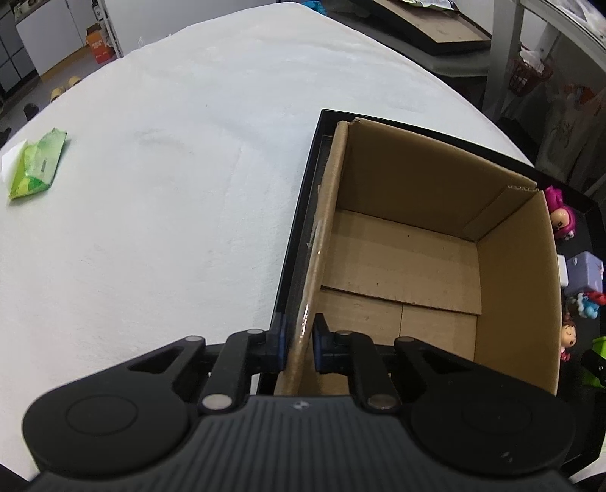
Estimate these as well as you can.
From the lens, the surface at x=196, y=310 is about 191 mm away.
The camera sees the surface at x=113, y=148 at a depth of 261 mm.
Relative to the camera, the surface at x=238, y=349 sits at a depth of 89 mm.
distance from the surface at x=113, y=148 to the surface at x=199, y=191 is roughly 151 mm
Along the camera's viewing axis, the surface at x=189, y=271 is 203 mm out.
Judging by eye, the surface at x=199, y=191 is 232 mm from the camera.
From where the picture was taken, the surface at x=99, y=84 is about 332 mm away.
